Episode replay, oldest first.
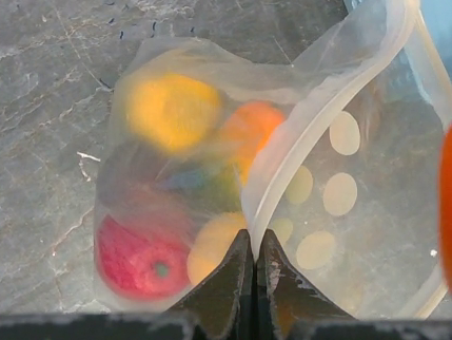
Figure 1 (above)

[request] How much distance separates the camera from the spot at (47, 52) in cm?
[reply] 34.7
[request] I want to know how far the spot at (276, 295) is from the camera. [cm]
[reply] 8.5
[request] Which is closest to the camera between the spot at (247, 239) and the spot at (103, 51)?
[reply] spot at (247, 239)
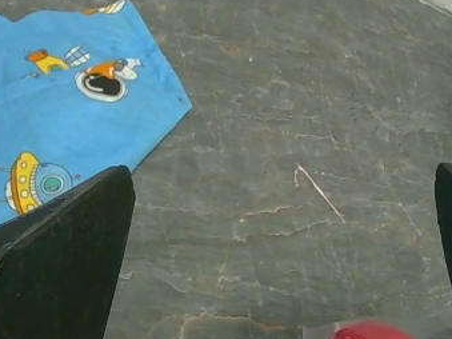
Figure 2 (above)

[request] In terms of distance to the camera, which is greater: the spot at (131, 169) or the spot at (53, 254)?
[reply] spot at (131, 169)
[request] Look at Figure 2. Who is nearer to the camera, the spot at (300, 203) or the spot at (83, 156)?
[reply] spot at (83, 156)
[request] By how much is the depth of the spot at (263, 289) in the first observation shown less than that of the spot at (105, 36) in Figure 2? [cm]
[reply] 37.2
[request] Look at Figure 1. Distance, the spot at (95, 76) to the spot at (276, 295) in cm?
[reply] 30.8
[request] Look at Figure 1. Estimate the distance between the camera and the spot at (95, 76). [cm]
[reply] 35.1
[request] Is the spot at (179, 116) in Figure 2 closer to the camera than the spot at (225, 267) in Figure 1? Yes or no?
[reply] no
